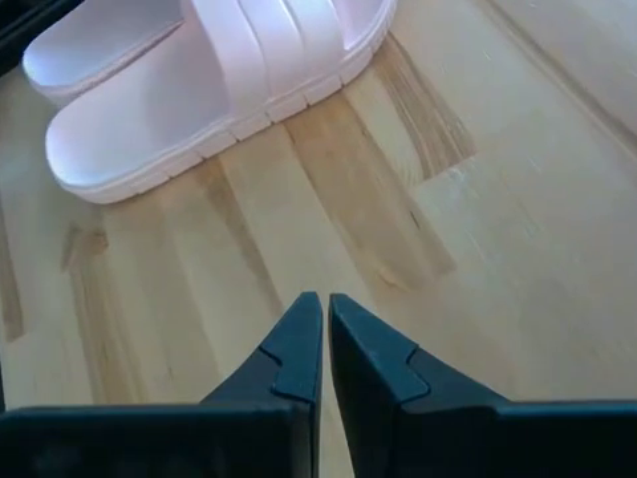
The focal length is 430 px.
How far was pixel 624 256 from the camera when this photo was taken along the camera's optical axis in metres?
0.199

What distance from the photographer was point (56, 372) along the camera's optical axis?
252 millimetres

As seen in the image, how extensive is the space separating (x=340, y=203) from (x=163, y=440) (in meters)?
0.212

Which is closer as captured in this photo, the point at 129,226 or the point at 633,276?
the point at 633,276

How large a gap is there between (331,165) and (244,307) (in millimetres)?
94

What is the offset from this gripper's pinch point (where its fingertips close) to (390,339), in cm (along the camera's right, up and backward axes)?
(0.9, 0.1, 3.0)

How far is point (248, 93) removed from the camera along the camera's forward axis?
0.234m

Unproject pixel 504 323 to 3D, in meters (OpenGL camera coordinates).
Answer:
(0.085, -0.039, -0.202)

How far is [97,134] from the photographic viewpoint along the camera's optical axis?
266 millimetres

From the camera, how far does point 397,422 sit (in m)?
0.063

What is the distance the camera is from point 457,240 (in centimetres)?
21.9

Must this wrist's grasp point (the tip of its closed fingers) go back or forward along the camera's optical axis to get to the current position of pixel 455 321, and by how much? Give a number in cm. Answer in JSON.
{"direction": "forward", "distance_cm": 9.8}

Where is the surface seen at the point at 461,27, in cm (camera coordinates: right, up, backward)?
(8.4, 12.5, -25.8)

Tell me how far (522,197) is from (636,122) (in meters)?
0.064

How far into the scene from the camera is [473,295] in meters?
0.210

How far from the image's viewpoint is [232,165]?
0.877 ft

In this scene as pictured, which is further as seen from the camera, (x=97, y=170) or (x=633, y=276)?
(x=97, y=170)

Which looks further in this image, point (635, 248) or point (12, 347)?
point (12, 347)

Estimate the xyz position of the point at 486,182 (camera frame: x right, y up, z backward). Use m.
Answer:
(0.085, 0.029, -0.225)

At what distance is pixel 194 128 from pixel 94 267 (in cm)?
11.0

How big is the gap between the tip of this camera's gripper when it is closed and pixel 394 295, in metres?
0.114

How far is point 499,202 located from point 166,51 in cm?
22.7

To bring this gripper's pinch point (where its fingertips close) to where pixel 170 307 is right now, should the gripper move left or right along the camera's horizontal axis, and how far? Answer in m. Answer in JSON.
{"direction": "left", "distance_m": 0.091}

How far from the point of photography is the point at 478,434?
0.141 ft

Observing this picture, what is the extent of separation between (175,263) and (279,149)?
0.093 metres
